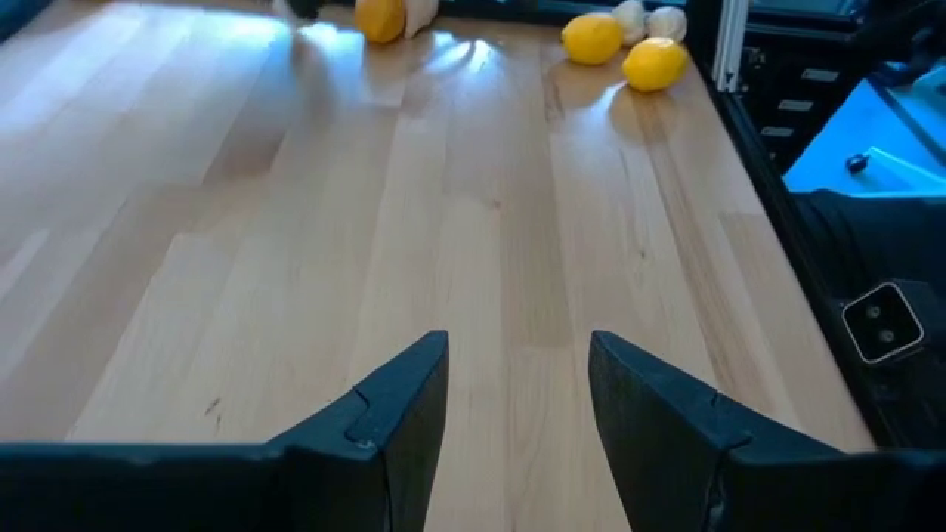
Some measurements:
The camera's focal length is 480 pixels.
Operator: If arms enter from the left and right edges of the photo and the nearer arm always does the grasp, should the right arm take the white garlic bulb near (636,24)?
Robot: Yes
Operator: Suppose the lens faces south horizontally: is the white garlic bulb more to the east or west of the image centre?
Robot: West
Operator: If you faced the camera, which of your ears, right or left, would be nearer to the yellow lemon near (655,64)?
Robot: Left
